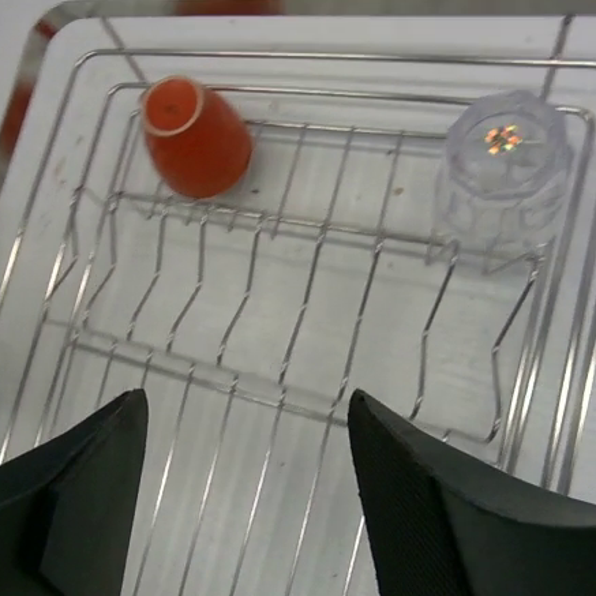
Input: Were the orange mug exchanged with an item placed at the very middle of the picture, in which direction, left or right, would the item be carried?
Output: left
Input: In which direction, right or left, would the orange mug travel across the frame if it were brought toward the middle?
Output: right
